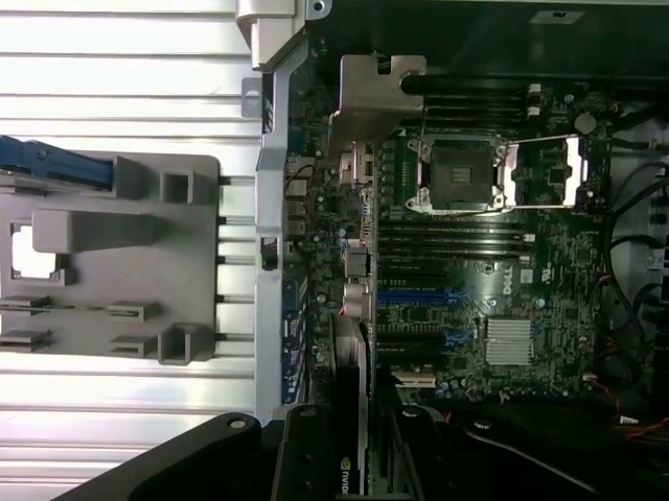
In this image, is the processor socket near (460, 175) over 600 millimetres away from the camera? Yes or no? no
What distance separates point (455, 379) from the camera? 402 millimetres
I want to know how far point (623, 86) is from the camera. 386 millimetres
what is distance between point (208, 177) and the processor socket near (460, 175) 244 millimetres
